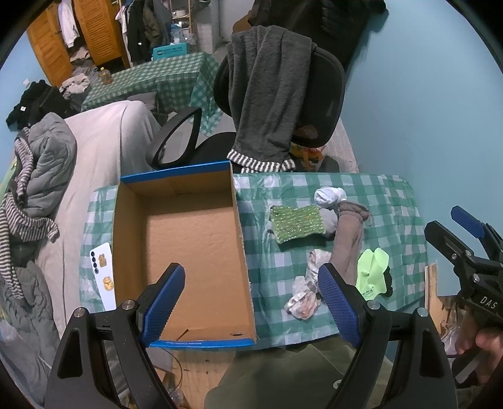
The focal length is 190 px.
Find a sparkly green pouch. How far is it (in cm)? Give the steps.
Location: (290, 222)
Endpoints: (272, 225), (320, 215)
Apparent size = sqrt((320 - 272)^2 + (225 - 215)^2) = 49 px
Real size: about 10.3 cm
Depth = focal length * real size / apparent size = 190 * 10.3 / 49 = 39.9 cm
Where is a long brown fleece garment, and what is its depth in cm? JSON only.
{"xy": [353, 215], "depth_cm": 36.0}
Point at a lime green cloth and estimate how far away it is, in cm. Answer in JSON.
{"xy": [373, 263], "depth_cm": 36.6}
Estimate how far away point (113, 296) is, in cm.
33.0
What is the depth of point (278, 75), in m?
0.50
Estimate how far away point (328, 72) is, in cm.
43.6
